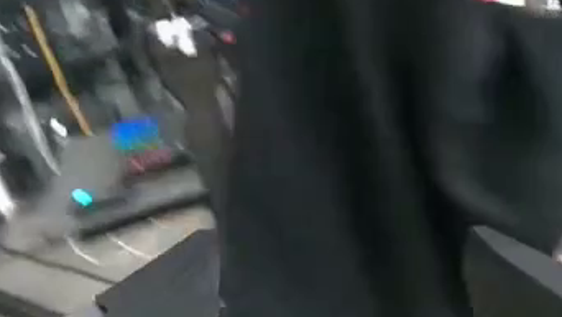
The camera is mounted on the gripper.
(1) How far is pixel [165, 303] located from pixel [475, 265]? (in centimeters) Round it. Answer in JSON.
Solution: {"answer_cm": 6}
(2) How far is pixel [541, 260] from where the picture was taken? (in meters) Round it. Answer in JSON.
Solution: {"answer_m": 0.09}
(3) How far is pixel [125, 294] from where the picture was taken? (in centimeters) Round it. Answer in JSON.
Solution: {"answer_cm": 8}
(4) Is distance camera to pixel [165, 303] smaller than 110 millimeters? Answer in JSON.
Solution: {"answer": true}
